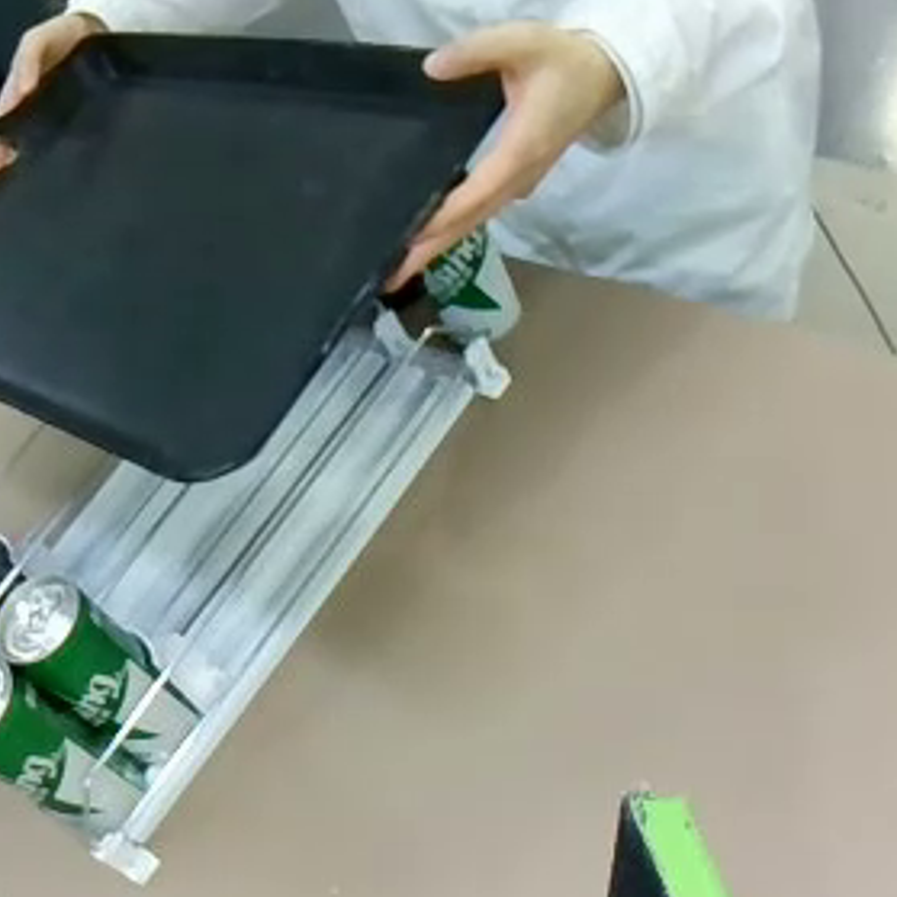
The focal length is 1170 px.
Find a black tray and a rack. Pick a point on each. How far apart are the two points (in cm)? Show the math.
Black tray: pixel (210, 204), depth ≈ 65.5 cm
Rack: pixel (217, 573), depth ≈ 72.9 cm
Difference across the image ≈ 21.7 cm
Depth difference = 72.9 − 65.5 = 7.4 cm
Total distance = √(difference across the image² + depth difference²) = √(21.7² + 7.4²) = 22.9 cm
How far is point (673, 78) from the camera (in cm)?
55.9
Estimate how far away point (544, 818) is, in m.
0.556
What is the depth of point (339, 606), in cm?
68.2
